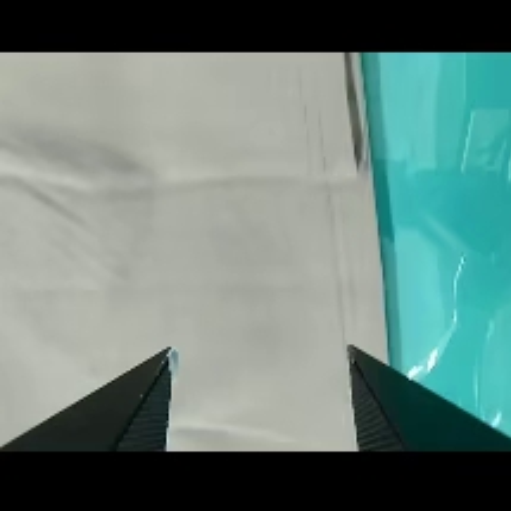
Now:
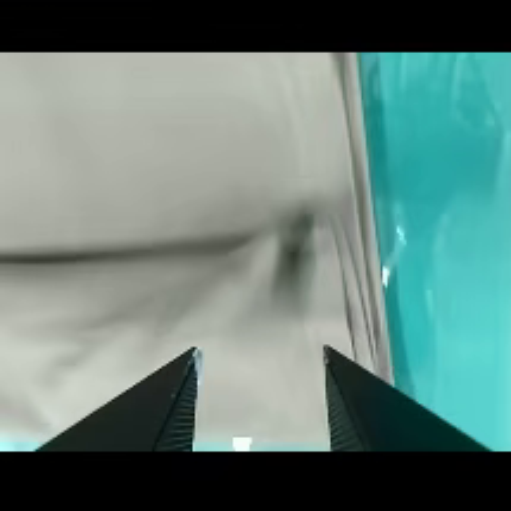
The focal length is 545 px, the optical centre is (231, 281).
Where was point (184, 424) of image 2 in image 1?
on the gripper
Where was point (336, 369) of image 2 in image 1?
on the gripper
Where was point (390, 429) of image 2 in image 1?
on the gripper
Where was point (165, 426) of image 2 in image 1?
on the gripper
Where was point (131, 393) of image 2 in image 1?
on the gripper
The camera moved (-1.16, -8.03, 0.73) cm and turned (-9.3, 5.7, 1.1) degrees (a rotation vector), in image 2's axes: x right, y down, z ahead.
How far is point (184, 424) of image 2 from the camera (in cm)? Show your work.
Same point in image 1: it moves with the camera, so can't triangulate
Depth by eye ≈ 14.7 cm
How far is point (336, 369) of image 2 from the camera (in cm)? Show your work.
Same point in image 1: it moves with the camera, so can't triangulate
Depth by eye ≈ 15.6 cm
